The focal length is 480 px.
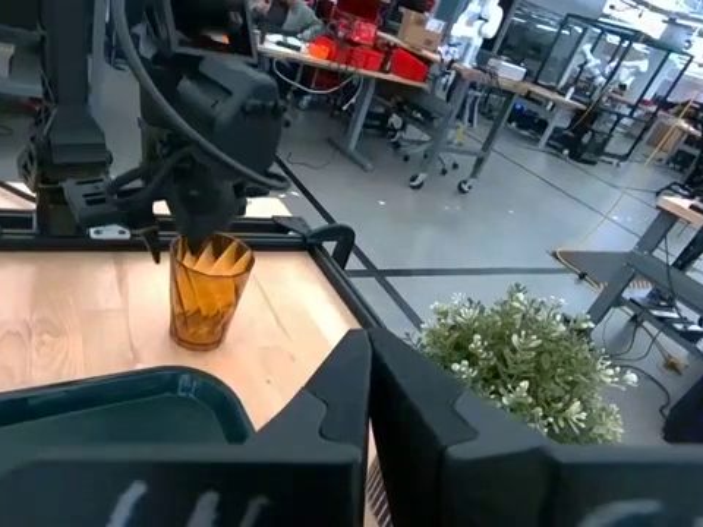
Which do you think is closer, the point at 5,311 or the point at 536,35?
the point at 5,311

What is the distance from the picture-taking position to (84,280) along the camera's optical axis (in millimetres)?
529

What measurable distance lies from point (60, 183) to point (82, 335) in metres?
0.180

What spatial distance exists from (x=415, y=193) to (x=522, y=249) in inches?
32.97

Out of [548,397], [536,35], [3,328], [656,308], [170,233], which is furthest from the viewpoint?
[536,35]

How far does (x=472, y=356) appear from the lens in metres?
0.329

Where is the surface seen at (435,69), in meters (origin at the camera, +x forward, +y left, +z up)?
(3.487, -0.603, 1.414)

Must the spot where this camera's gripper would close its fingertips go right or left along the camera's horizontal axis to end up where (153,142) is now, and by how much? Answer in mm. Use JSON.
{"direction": "left", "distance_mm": 158}

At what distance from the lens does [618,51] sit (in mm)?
4506

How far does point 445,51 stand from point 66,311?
3544 mm

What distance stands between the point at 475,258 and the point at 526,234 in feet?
2.686

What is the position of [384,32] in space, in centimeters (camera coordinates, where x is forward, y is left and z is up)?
(326.0, -21.8, 158.5)

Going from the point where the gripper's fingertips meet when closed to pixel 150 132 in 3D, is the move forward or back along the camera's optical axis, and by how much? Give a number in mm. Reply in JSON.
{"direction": "forward", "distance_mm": 246}

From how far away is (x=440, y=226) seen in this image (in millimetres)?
3185

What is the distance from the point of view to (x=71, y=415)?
387 mm

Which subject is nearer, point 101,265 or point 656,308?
point 101,265

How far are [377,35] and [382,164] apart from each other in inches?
38.44

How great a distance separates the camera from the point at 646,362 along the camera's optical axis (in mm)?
2783

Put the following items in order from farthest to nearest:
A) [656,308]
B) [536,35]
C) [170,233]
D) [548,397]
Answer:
[536,35], [656,308], [170,233], [548,397]

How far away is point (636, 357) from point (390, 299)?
1.568m

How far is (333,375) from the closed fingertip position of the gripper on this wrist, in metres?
0.032

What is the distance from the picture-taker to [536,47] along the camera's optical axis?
4183 mm

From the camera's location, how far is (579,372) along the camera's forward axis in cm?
31.1

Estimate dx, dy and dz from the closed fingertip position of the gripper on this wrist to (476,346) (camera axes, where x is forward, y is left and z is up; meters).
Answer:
(0.218, -0.082, -0.037)

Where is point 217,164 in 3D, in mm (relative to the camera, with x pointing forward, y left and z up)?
(323, 94, 69)

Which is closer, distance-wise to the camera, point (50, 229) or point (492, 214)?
point (50, 229)

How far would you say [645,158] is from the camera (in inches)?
195.08
